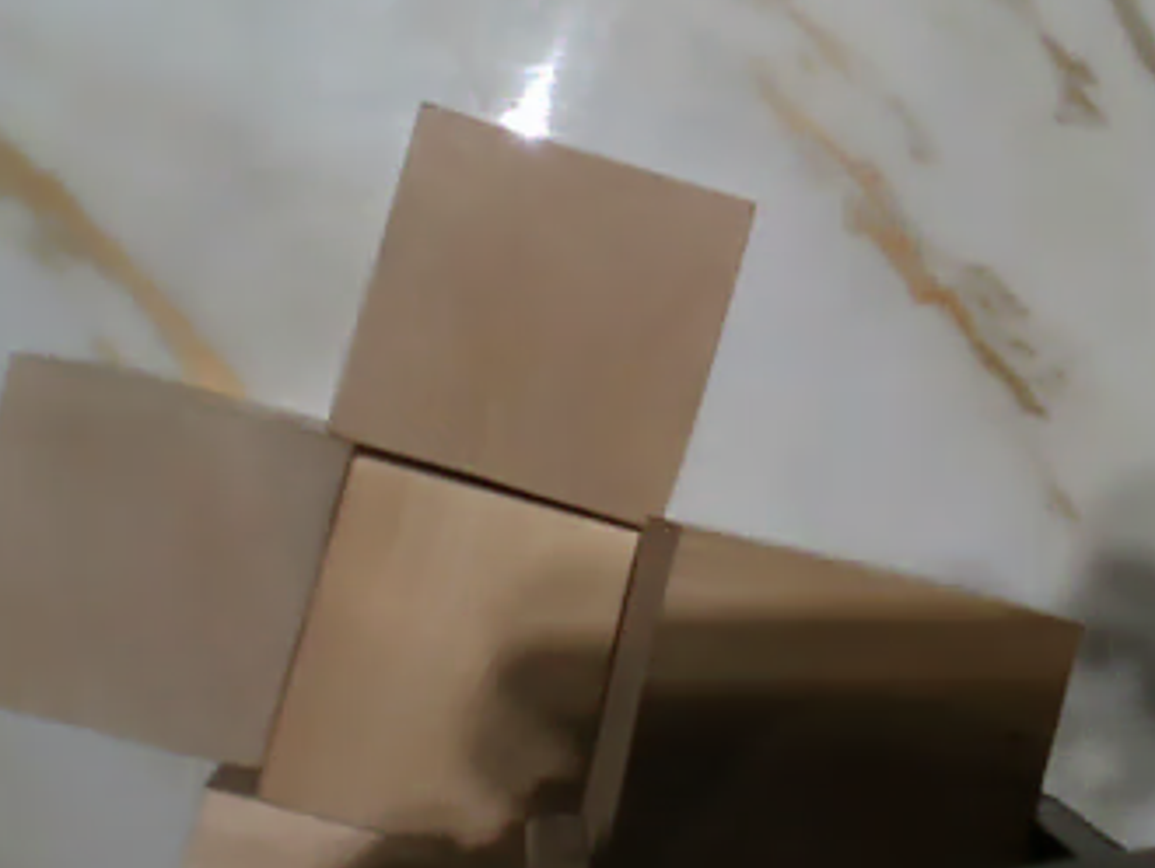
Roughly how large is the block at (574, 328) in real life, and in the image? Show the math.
Physical size: about 5.7 cm
Endpoints: (377, 269), (709, 368)
Size in pixels = sqrt((709 - 377)^2 + (368 - 269)^2) = 346 px
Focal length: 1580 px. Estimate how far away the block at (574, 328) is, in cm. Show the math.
Distance = focal length * physical size / size in pixels = 1580 * 5.7 / 346 = 26.0 cm
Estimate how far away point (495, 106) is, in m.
0.319
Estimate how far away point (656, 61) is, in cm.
31.9
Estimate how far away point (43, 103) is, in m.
0.319
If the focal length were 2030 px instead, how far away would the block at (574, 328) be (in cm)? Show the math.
Distance = focal length * physical size / size in pixels = 2030 * 5.7 / 346 = 33.4 cm
